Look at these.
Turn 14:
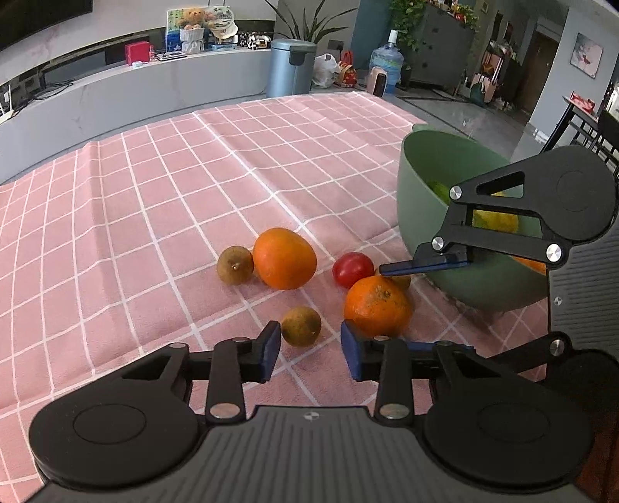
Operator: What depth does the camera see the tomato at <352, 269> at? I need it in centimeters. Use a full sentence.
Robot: The range from the camera to the tomato at <352, 269> is 19.2 centimeters.
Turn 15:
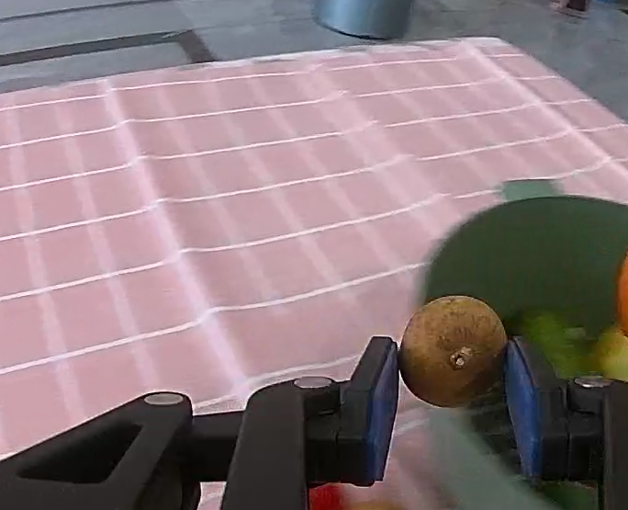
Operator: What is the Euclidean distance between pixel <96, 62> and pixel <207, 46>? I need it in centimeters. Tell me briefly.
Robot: The distance separating pixel <96, 62> and pixel <207, 46> is roughly 25.1 centimeters.
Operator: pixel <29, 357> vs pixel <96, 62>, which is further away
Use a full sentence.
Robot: Of the two, pixel <29, 357> and pixel <96, 62>, the farther is pixel <96, 62>.
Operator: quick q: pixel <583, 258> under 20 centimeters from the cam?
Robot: no
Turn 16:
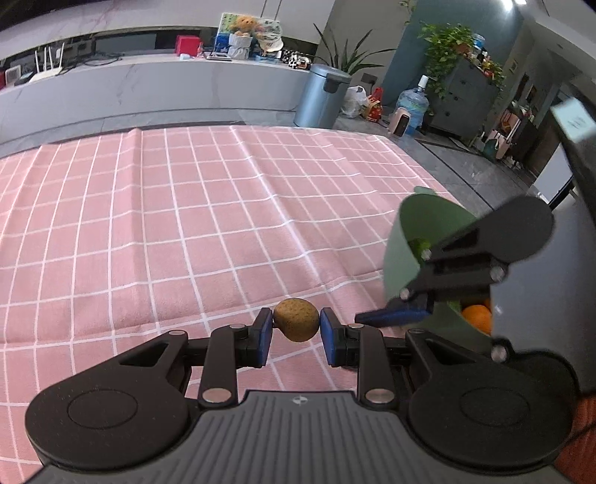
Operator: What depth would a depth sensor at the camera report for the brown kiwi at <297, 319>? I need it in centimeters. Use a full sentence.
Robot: As far as I can tell, the brown kiwi at <297, 319> is 15.4 centimeters from the camera.
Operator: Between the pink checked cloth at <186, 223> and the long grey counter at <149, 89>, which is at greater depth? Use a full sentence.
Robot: Depth comparison of the pink checked cloth at <186, 223> and the long grey counter at <149, 89>: the farther is the long grey counter.
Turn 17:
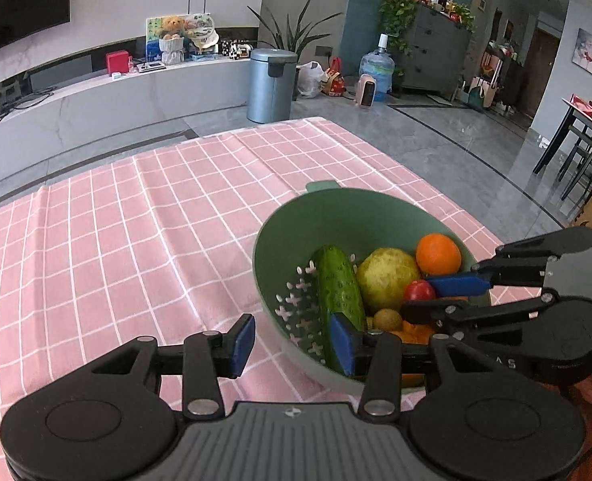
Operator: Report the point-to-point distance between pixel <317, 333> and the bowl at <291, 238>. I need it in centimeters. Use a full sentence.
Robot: distance from pixel <317, 333> to the bowl at <291, 238> is roughly 8.7 centimeters
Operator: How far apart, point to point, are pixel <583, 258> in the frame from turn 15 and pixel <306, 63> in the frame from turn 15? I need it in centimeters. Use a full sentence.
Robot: Taking depth into account, pixel <583, 258> in the frame from turn 15 and pixel <306, 63> in the frame from turn 15 are 31.2 centimeters apart.
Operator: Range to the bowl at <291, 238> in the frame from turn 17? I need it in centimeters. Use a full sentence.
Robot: The bowl at <291, 238> in the frame from turn 17 sits 26.4 centimeters from the camera.
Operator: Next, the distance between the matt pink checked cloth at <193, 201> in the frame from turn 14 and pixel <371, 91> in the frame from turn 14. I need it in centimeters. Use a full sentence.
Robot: The matt pink checked cloth at <193, 201> in the frame from turn 14 and pixel <371, 91> in the frame from turn 14 sit about 200.4 centimeters from each other.
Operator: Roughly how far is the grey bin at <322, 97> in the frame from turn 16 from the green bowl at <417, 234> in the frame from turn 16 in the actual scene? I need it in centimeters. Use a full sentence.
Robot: A straight line from the grey bin at <322, 97> in the frame from turn 16 to the green bowl at <417, 234> in the frame from turn 16 would be 131.1 centimeters long.
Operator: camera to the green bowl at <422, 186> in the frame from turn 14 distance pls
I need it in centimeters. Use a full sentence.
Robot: The green bowl at <422, 186> in the frame from turn 14 sits 17.0 centimeters from the camera.
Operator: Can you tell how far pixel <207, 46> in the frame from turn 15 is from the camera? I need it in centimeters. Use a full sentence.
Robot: Pixel <207, 46> in the frame from turn 15 is at a depth of 144.6 centimeters.
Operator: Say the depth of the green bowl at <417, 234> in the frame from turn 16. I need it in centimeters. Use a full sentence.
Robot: The distance from the camera to the green bowl at <417, 234> in the frame from turn 16 is 31.5 centimeters.
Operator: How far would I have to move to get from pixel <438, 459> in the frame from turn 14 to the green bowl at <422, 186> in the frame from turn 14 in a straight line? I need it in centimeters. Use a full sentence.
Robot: The green bowl at <422, 186> in the frame from turn 14 lies at a distance from pixel <438, 459> in the frame from turn 14 of about 16.1 centimeters.
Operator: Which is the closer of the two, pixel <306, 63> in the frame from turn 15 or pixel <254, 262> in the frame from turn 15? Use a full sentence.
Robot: Looking at pixel <306, 63> in the frame from turn 15 and pixel <254, 262> in the frame from turn 15, what sits nearer the lens is pixel <254, 262> in the frame from turn 15.
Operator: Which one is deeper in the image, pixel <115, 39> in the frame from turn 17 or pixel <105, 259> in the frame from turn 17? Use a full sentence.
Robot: Measured from the camera, the farther of pixel <105, 259> in the frame from turn 17 and pixel <115, 39> in the frame from turn 17 is pixel <115, 39> in the frame from turn 17.
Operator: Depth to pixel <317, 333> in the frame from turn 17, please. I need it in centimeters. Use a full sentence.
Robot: Along the camera's viewing axis, pixel <317, 333> in the frame from turn 17 is 25.2 centimeters out.
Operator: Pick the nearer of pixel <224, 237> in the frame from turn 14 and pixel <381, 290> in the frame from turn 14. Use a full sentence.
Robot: Of pixel <381, 290> in the frame from turn 14 and pixel <224, 237> in the frame from turn 14, the one nearer the lens is pixel <381, 290> in the frame from turn 14.
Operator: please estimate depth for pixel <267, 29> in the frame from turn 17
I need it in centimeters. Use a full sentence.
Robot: Along the camera's viewing axis, pixel <267, 29> in the frame from turn 17 is 159.0 centimeters out.
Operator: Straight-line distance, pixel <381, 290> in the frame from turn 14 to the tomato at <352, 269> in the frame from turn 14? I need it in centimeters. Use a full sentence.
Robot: The distance from pixel <381, 290> in the frame from turn 14 to the tomato at <352, 269> in the frame from turn 14 is 3.2 centimeters.
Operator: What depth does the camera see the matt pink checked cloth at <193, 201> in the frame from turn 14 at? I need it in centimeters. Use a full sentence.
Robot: Looking through the camera, the matt pink checked cloth at <193, 201> in the frame from turn 14 is about 24.6 centimeters away.
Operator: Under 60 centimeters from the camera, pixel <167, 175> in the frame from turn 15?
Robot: yes
